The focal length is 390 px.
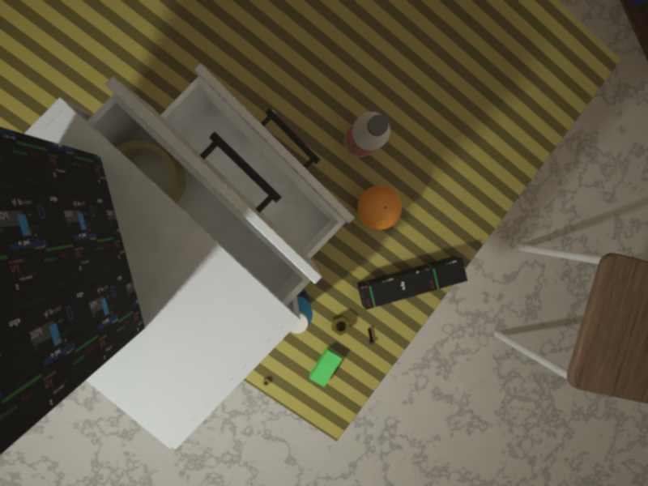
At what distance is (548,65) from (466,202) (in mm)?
309

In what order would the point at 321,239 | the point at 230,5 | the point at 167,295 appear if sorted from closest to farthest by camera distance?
the point at 167,295 → the point at 321,239 → the point at 230,5

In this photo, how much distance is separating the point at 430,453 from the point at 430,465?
0.181 feet

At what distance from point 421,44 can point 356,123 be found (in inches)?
9.60

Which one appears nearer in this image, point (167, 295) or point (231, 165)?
point (167, 295)

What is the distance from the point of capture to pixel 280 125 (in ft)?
2.103

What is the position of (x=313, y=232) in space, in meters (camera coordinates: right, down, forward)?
(-0.020, -0.020, 0.729)

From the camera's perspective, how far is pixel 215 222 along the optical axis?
57.0cm

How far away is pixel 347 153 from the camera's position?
73.7 centimetres

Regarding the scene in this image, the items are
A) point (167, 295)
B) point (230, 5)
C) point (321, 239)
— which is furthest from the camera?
point (230, 5)

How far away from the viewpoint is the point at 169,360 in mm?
442

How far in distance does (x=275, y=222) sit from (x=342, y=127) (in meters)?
0.215

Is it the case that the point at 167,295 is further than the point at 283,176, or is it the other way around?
the point at 283,176

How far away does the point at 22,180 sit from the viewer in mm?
279

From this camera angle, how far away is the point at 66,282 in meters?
0.305

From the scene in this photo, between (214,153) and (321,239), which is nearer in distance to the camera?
(321,239)

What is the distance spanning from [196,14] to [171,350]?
577 millimetres

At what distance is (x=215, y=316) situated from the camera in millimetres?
443

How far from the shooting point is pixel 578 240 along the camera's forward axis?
168.1 cm

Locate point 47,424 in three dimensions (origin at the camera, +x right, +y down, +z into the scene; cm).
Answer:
(-106.3, 69.6, 151.4)

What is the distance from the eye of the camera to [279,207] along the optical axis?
71.9 centimetres

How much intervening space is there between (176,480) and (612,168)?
222.1 cm

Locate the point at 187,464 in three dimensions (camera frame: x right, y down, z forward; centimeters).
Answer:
(-54.9, 89.2, 158.5)
